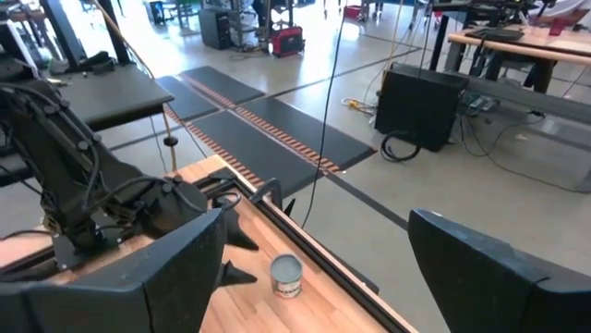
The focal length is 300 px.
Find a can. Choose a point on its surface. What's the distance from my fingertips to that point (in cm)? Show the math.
Where the fingertips would meet: pixel (322, 219), depth ≈ 10.9 cm
Can: pixel (287, 276), depth ≈ 56.2 cm
Ahead = object depth - fingertip depth = 56.2 - 10.9 = 45.3 cm
Right of the fingertips ≈ -2.1 cm
Down from the fingertips ≈ 18.2 cm
Distance = √(ahead² + right² + down²) = √(45.3² + (-2.1)² + 18.2²) = 48.9 cm
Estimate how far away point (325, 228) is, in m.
1.838
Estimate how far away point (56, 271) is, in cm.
62.2
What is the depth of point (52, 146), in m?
0.502
